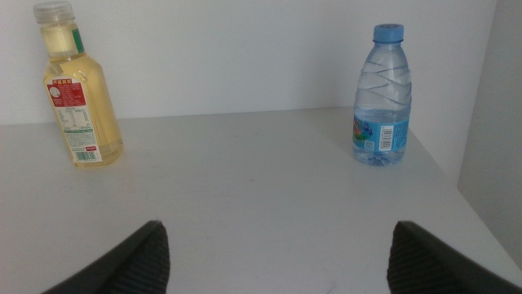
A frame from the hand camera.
[request] Would the bottle @ column 75, row 85 remain out ahead of the end effector after it moves 0.19 m forward?
1) Yes
2) No
[reply] 1)
[request] What direction, left or right, puts the gripper in line with the bottle @ column 75, row 85?
1) right
2) left
[reply] 2)
